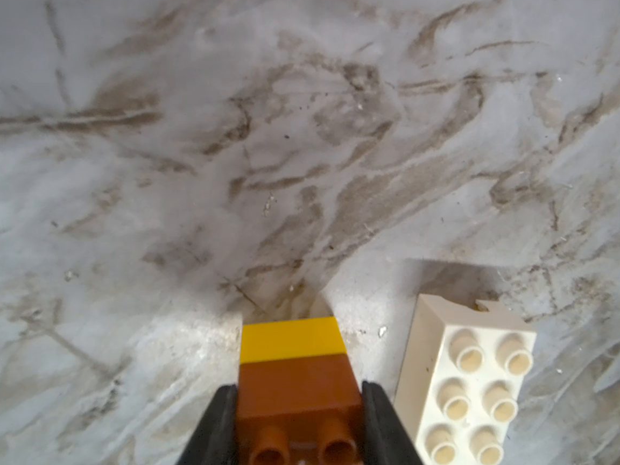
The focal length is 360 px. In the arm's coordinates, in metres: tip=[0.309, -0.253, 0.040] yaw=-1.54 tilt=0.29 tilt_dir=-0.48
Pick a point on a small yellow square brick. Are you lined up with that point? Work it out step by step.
Small yellow square brick: pixel (289, 339)
Spot straight below the gripper: (302, 404)
Gap right in the image: about -0.001 m
Gap up in the image: about 0.006 m
Image right, in the arm's axes = (cos(yaw), sin(yaw)) = (cos(-1.54), sin(-1.54)) = (0.031, -1.000)
Image up, in the arm's axes = (-sin(yaw), cos(yaw)) = (1.000, 0.031)
Move = gap right * image right + gap up * image up = -0.001 * (0.031, -1.000) + 0.006 * (1.000, 0.031) = (0.006, 0.001) m
New position = tip + move = (0.309, -0.253) + (0.006, 0.001) = (0.315, -0.252) m
Length of the move = sqrt(0.006^2 + 0.001^2) = 0.006 m
Lined up (within 0.02 m)? 0.006 < 0.02, so yes
